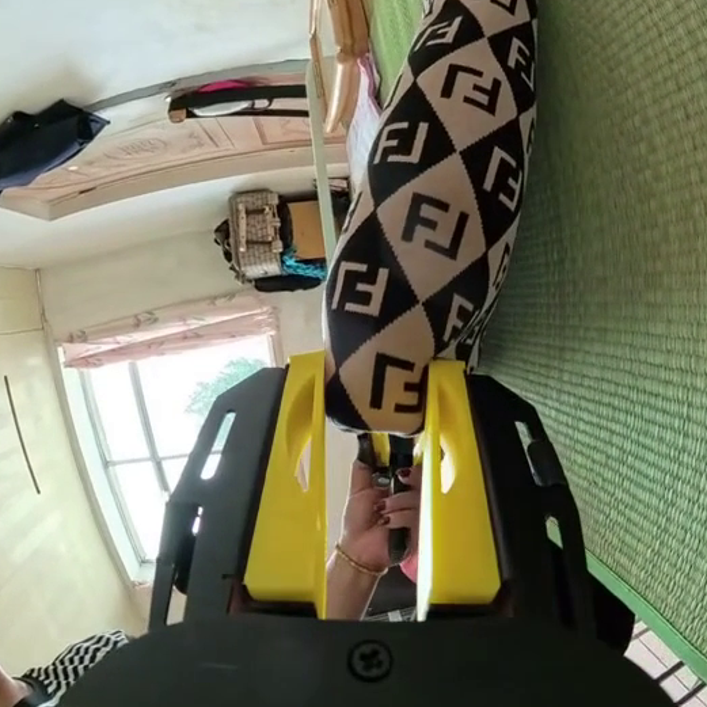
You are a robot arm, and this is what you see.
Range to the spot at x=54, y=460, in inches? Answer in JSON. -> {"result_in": 117.2}
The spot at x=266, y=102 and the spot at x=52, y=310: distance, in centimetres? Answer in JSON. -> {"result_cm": 325.2}
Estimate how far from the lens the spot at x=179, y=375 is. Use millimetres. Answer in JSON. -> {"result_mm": 3442}
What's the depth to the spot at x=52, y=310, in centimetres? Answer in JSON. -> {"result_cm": 305.1}
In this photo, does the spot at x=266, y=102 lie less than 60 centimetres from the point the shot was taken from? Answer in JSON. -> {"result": false}
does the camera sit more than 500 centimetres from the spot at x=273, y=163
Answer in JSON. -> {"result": false}
